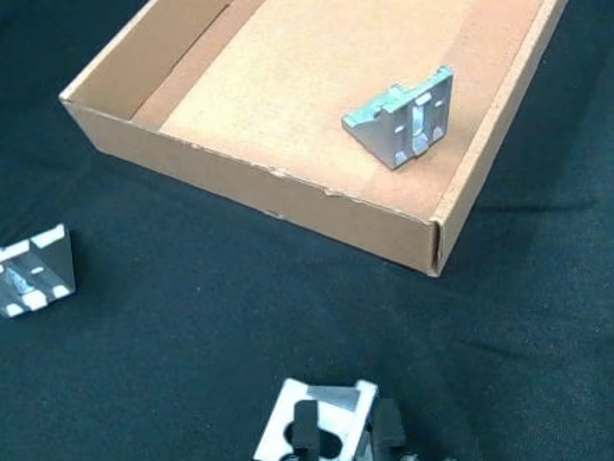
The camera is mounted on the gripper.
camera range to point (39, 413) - 226 millimetres
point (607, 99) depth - 270 millimetres
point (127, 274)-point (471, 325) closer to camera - Point (471, 325)
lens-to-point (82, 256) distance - 265 millimetres
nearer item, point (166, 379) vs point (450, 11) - Point (166, 379)
